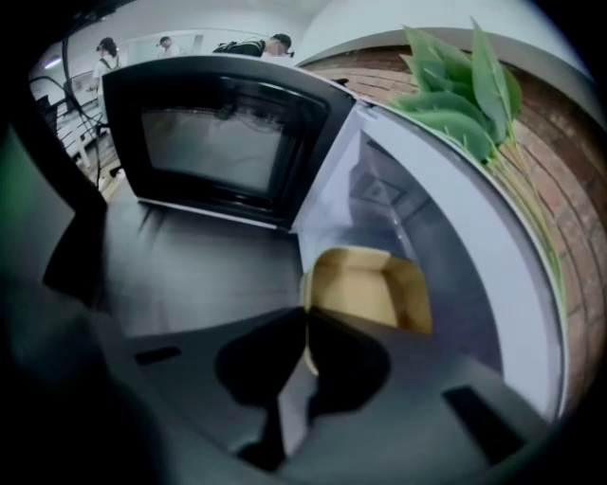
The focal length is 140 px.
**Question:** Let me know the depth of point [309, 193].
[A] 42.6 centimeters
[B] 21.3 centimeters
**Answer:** [B]

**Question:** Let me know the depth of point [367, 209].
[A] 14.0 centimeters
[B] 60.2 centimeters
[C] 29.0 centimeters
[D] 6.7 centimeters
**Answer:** [C]

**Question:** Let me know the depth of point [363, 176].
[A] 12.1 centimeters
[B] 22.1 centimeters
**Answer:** [B]

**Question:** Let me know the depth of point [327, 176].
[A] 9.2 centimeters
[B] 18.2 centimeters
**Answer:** [B]

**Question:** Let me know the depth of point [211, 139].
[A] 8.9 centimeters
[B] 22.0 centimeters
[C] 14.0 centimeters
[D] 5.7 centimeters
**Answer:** [C]

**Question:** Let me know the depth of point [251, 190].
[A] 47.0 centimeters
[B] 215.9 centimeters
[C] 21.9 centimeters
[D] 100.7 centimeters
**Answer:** [C]

